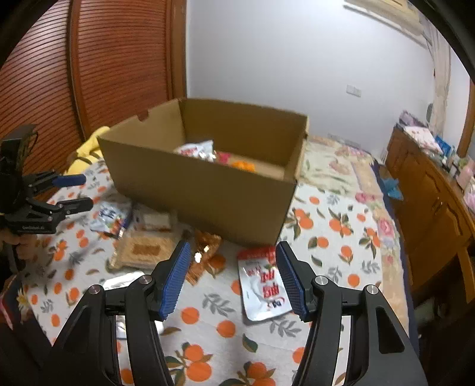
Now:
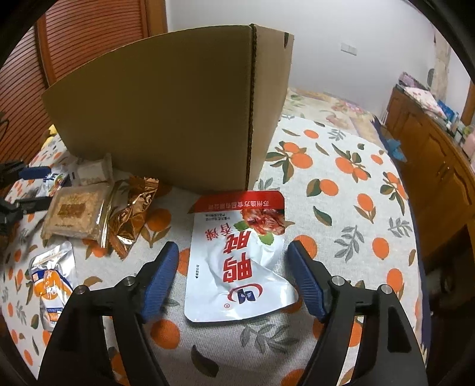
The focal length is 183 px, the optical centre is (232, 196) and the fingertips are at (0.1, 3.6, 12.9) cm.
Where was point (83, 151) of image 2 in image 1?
[141, 197]
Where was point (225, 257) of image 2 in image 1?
[262, 285]
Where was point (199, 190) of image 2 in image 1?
[241, 242]
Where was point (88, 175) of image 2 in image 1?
[154, 222]
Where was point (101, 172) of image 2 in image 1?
[167, 222]
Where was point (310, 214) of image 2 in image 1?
[309, 260]
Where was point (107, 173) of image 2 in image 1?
[171, 224]
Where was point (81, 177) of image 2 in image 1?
[146, 222]
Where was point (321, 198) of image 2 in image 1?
[317, 249]
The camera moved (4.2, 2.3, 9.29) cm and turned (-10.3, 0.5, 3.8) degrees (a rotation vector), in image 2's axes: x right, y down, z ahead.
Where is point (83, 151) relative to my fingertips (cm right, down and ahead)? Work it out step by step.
Same point in image 1: (141, 197)
Lens distortion: too large to triangulate
Depth by eye ≈ 17.4 cm
Right of the camera ≈ -19.3 cm
Down from the camera ≈ -5.9 cm
From the fingertips = (right, down, depth) − fingertips = (-19.3, -5.9, 17.4) − (0.1, 3.6, 12.9) = (-19.4, -9.5, 4.5) cm
Between the fingers? no
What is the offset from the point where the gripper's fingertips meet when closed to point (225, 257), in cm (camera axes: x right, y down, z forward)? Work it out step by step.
Same point in image 1: (262, 285)
Lens distortion: too large to triangulate
Depth by eye ≈ 10.8 cm
Right of the camera = (x − centre x) × depth ÷ focal length = (225 − 232) × 10.8 ÷ 183 = -0.4 cm
Down from the camera = (y − centre y) × depth ÷ focal length = (257 − 196) × 10.8 ÷ 183 = 3.6 cm
From the fingertips = (right, down, depth) − fingertips = (-0.4, 3.6, 10.8) − (0.1, 3.6, 12.9) = (-0.5, 0.0, -2.1) cm
Between the fingers? yes
